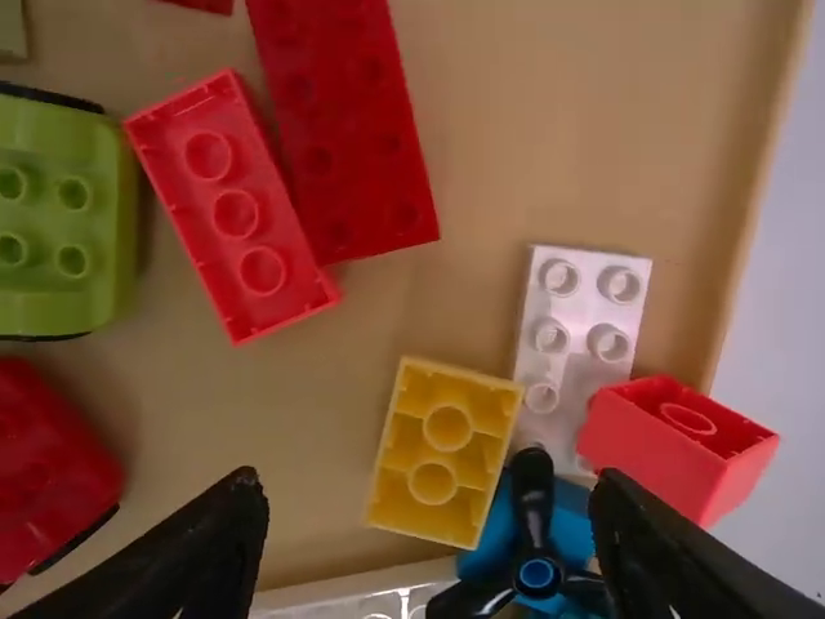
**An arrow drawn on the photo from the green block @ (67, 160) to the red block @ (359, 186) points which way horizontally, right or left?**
right

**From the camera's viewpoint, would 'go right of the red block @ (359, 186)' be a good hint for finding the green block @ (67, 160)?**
no

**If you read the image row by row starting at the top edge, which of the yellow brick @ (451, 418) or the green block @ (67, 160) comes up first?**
the green block

